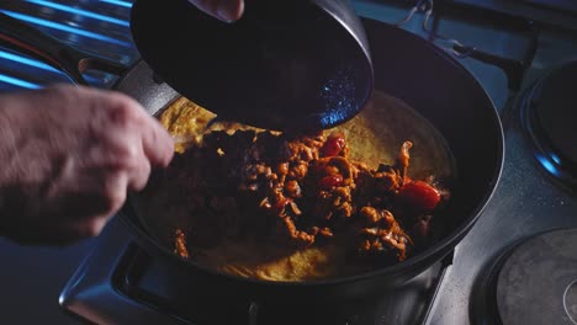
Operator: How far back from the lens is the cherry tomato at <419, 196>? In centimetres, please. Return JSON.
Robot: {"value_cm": 55.4}
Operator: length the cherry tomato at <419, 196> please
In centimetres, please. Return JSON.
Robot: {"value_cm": 2.7}
